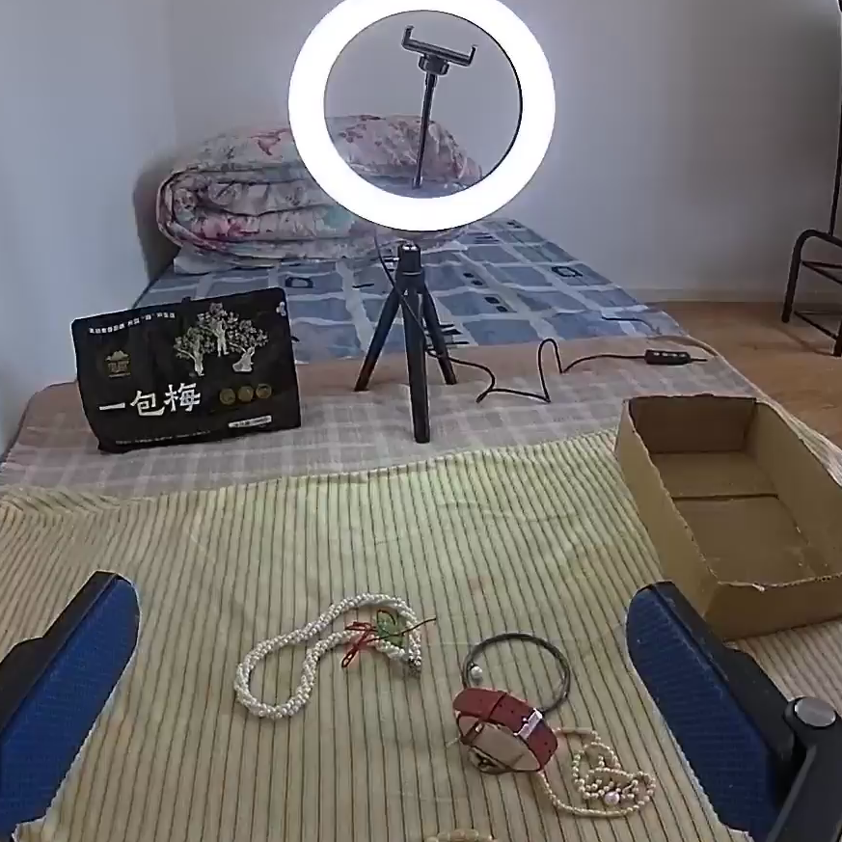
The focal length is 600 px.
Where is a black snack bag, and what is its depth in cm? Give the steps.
Pixel: (178, 372)
Edge pixels: (176, 303), (195, 439)
Size in the image = √((195 - 176)² + (439 - 303)²) = 137 px
Real size ≈ 14.6 cm
Distance from the camera = focal length × real size / size in the image = 600 × 14.6 / 137 = 63.9 cm
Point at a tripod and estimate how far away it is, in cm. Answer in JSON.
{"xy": [409, 285], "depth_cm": 61.9}
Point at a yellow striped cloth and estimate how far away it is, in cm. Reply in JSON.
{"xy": [200, 833], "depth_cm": 25.9}
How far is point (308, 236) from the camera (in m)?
1.30
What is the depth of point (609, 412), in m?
0.65
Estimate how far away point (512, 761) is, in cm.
29.6
